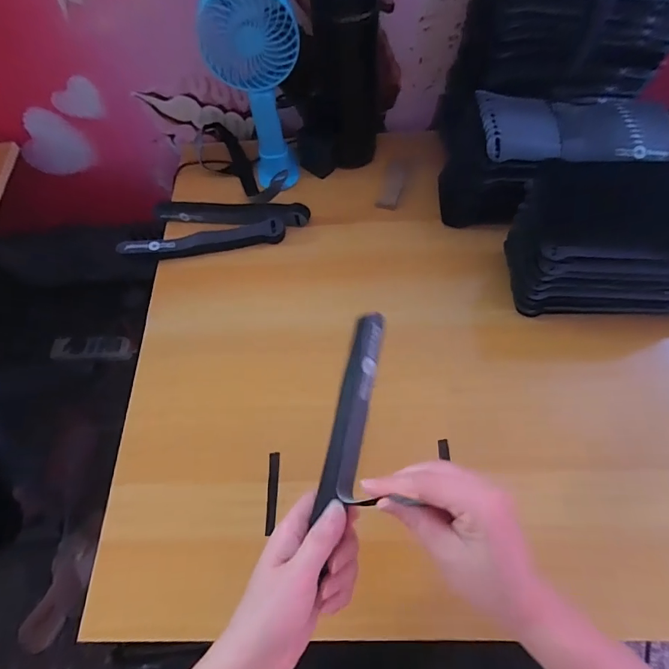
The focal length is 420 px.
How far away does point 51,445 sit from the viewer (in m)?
0.821

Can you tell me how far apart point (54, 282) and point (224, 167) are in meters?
0.647

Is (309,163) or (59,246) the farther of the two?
(59,246)

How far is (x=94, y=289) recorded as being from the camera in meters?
1.032

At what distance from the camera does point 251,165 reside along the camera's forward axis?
24.08 inches

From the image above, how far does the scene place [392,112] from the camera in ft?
2.091

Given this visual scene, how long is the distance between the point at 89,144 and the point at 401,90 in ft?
1.593

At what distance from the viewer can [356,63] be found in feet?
1.662

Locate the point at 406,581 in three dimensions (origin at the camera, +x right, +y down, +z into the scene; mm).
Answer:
(51, 175, 300)

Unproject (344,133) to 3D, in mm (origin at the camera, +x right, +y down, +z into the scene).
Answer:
(14, -269, 567)

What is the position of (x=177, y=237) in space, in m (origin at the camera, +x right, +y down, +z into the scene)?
(-0.202, -0.124, 0.541)

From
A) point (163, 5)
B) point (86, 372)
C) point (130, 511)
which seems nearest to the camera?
point (130, 511)

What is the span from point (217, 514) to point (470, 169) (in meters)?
0.460

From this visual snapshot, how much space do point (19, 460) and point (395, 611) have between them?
763 mm

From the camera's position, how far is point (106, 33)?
529 millimetres

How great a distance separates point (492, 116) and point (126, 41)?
0.463m

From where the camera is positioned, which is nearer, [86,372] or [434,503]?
[434,503]

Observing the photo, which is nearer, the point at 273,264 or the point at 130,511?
the point at 130,511

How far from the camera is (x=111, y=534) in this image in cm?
38.5

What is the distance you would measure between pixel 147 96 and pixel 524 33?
1.608 feet

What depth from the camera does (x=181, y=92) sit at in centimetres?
59.7

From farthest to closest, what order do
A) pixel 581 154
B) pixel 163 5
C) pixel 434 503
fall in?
pixel 163 5 → pixel 581 154 → pixel 434 503

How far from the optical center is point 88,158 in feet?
2.235
